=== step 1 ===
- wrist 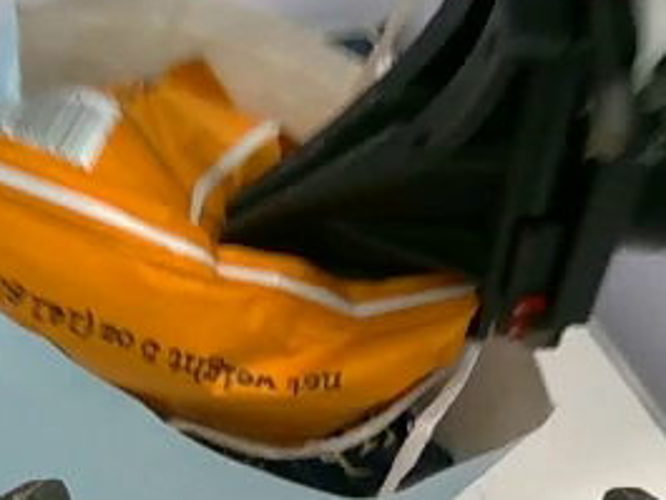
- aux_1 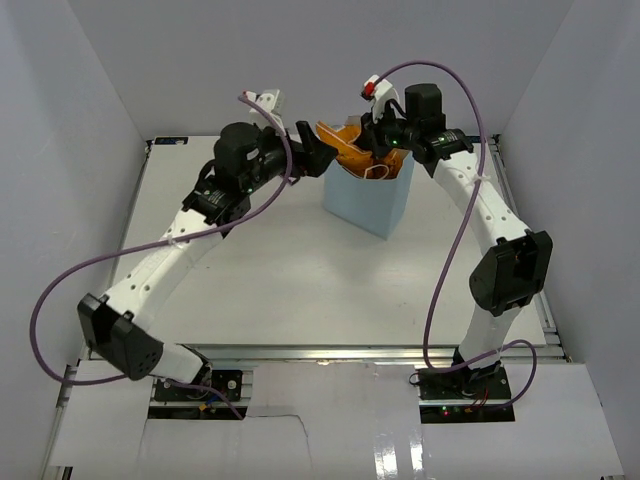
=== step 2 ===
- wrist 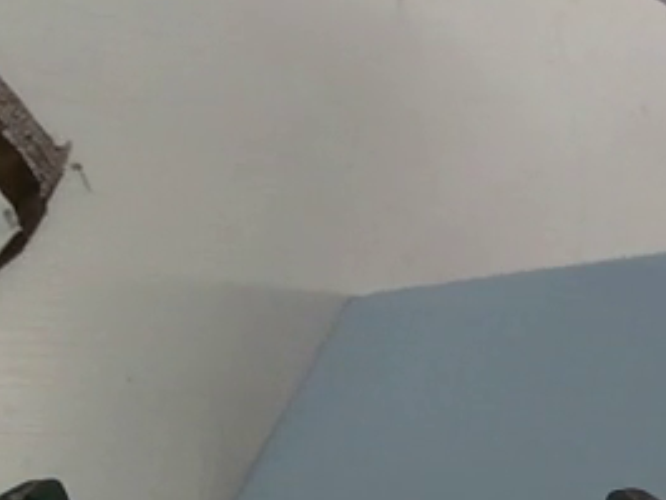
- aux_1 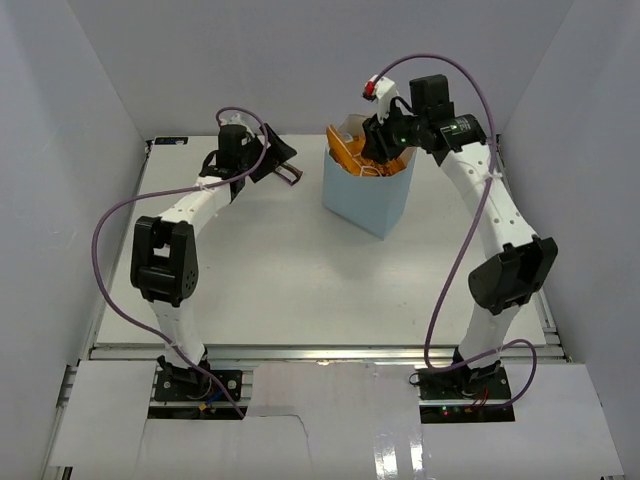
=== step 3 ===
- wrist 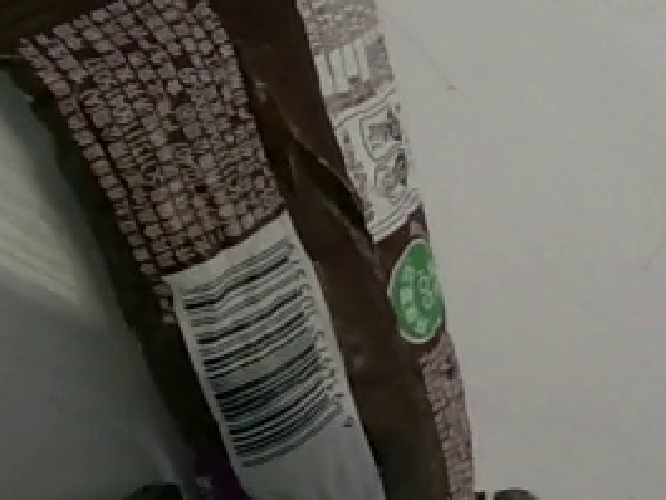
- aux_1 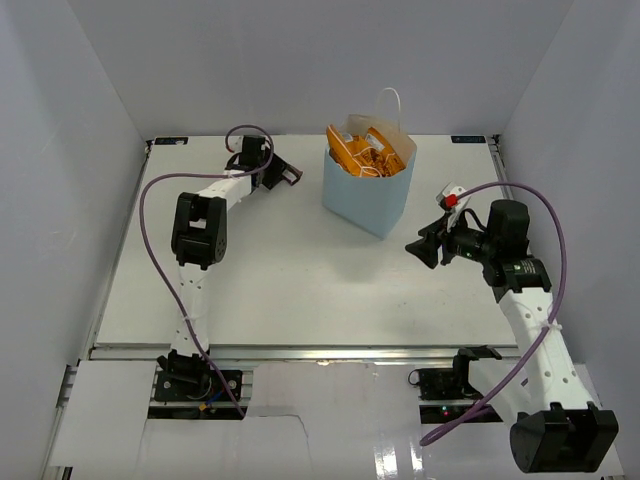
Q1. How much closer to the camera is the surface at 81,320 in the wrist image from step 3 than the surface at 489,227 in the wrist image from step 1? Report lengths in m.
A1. 0.115 metres

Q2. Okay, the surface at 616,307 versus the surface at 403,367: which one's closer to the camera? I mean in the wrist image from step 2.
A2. The surface at 616,307

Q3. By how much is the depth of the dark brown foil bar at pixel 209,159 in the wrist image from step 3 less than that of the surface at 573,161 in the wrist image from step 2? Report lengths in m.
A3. 0.375 metres

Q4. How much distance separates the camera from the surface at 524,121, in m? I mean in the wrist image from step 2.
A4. 0.482 metres

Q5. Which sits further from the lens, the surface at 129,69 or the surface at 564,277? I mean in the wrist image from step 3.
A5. The surface at 564,277

